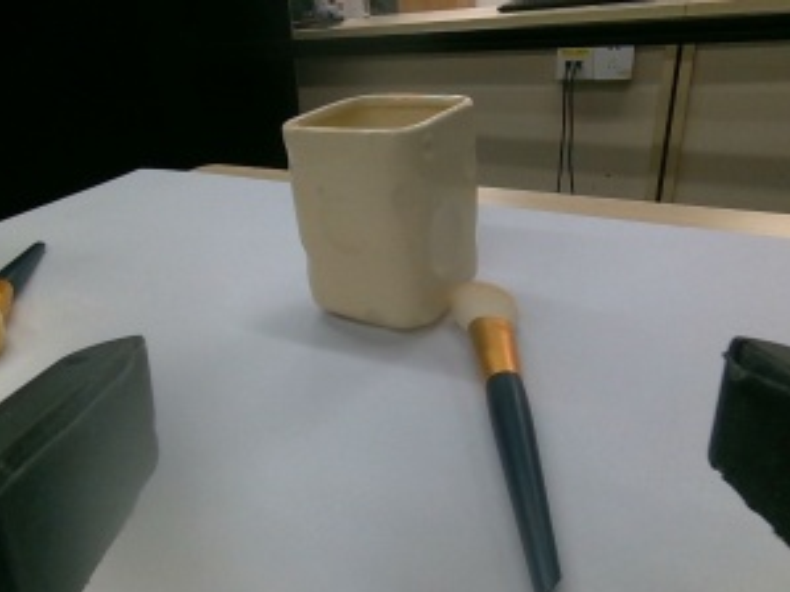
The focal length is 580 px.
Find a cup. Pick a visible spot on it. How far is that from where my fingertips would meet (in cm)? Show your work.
Where the fingertips would meet: pixel (425, 349), depth ≈ 11.2 cm
Cup: pixel (381, 162), depth ≈ 26.0 cm
Forward = object depth - fingertip depth = 26.0 - 11.2 = 14.8 cm
Right of the fingertips ≈ -0.8 cm
Down from the fingertips ≈ -7.6 cm
Straight-line distance = √(forward² + right² + down²) = √(14.8² + (-0.8)² + (-7.6)²) = 16.7 cm
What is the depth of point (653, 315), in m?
0.30
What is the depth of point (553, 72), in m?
1.41
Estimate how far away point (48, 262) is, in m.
0.46
